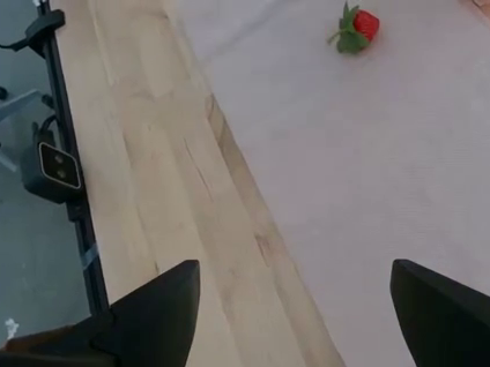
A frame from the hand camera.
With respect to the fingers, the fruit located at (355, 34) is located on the right.
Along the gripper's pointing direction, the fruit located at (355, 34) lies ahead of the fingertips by 25 cm.
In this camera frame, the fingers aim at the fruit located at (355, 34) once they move up.
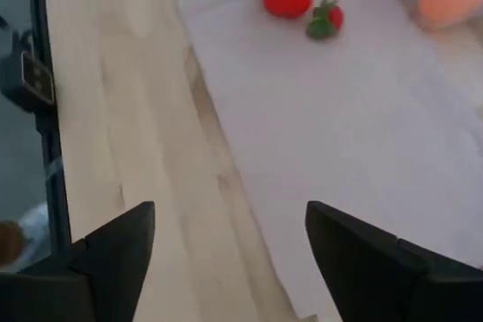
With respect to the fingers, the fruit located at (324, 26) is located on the right.
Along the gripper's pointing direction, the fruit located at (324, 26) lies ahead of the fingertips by 23 cm.
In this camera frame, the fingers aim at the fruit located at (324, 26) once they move up.
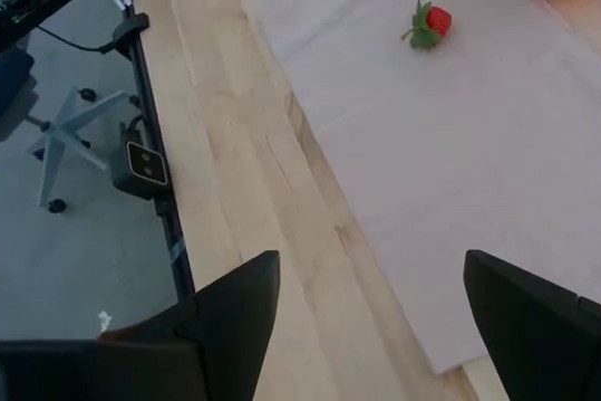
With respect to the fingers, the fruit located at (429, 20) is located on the right.
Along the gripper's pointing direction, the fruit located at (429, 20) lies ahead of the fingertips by 26 cm.
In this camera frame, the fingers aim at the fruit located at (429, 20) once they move up.
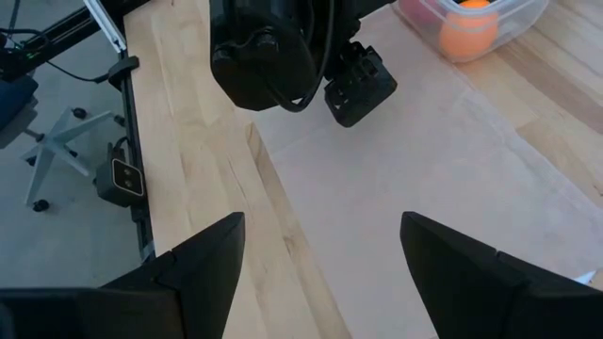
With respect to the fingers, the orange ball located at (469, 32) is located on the right.
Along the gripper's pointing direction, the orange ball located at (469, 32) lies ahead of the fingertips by 24 cm.
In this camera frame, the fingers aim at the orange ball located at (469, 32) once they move up.
